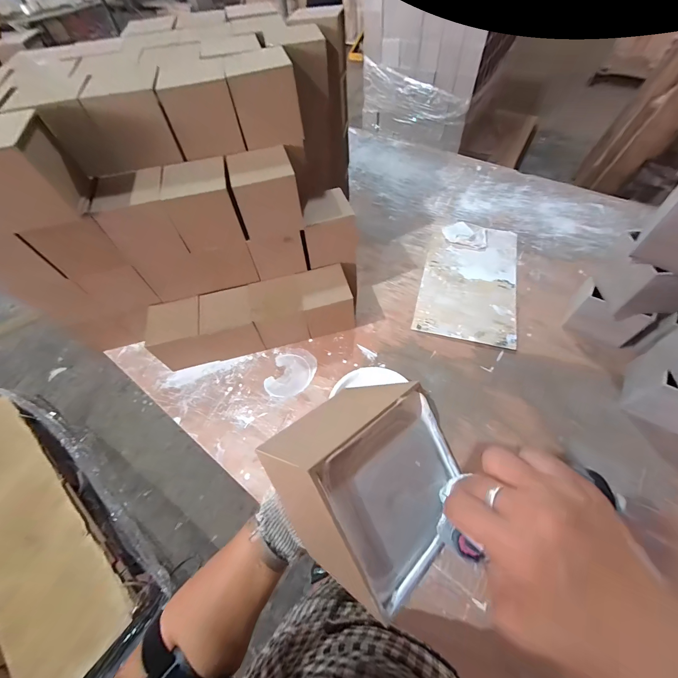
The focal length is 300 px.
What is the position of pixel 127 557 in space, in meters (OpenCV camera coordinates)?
(-0.790, 0.814, 1.125)

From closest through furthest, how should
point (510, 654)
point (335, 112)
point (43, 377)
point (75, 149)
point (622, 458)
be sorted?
point (510, 654) → point (75, 149) → point (622, 458) → point (335, 112) → point (43, 377)

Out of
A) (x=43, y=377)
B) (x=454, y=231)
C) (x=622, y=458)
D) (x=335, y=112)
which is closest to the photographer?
(x=622, y=458)

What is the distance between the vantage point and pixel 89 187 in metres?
0.522

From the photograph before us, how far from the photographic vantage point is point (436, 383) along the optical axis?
2.108 feet

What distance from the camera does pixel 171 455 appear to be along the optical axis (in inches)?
50.22

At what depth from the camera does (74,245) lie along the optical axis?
56.0cm

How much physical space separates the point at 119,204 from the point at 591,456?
90.7cm

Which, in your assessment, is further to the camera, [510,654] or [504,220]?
[504,220]

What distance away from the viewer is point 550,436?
1.870 feet

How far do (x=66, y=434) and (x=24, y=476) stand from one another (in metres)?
0.195

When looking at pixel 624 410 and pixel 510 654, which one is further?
pixel 624 410

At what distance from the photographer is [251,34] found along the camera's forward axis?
0.596m

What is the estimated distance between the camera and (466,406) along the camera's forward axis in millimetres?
605

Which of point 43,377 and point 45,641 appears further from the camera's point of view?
point 43,377

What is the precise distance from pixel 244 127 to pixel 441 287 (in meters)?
0.552

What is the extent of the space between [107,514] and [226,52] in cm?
154.0

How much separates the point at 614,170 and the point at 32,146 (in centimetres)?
173.4

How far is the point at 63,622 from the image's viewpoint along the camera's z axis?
0.912 meters

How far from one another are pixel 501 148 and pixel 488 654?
272.0 centimetres

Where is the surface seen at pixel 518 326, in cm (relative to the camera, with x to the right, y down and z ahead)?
(41.9, -2.8, 70.7)

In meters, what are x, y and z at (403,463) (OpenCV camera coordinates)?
(0.048, 0.092, 0.222)

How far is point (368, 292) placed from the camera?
78.7 cm
